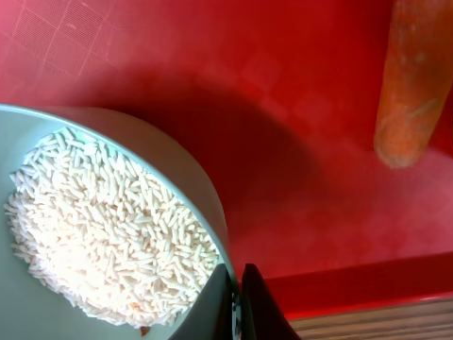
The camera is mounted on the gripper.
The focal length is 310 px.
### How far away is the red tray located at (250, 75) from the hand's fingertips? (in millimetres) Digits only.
74

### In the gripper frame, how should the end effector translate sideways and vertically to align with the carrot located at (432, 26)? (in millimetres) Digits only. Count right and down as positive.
58, -71

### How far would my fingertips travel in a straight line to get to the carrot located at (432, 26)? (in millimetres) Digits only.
96

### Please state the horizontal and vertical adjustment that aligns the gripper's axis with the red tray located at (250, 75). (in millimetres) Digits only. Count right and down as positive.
5, -54

